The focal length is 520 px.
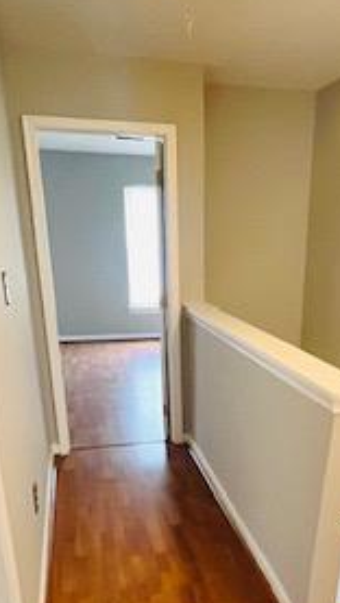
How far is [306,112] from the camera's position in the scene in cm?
414

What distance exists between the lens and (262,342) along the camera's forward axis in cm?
229

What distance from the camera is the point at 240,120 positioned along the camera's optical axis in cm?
411

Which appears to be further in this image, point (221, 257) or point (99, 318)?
point (99, 318)

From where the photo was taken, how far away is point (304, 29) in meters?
2.94

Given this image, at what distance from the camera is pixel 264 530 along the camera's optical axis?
2.10 m

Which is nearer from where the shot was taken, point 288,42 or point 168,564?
point 168,564

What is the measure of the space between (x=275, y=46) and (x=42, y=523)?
275 centimetres

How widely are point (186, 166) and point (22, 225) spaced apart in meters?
1.05

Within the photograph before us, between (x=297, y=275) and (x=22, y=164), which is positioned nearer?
(x=22, y=164)

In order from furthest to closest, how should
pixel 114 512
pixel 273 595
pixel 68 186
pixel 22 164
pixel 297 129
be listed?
pixel 68 186 > pixel 297 129 > pixel 22 164 > pixel 114 512 > pixel 273 595

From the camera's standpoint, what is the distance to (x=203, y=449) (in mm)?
3257

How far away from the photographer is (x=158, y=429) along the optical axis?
4024mm

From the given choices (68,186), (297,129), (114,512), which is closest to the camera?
(114,512)

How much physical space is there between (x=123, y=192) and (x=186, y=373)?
390cm

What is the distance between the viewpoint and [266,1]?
2.63 meters

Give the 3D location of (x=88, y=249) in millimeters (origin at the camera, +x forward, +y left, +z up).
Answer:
(7149, 968, 518)

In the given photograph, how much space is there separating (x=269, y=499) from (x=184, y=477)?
1184 millimetres

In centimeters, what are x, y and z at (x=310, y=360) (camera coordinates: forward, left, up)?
(192, -53, -23)

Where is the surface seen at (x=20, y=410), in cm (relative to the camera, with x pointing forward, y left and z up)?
(219, 61, -47)

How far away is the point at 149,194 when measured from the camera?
7.32 m

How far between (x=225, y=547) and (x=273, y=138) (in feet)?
9.71

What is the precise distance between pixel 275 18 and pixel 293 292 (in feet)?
6.23
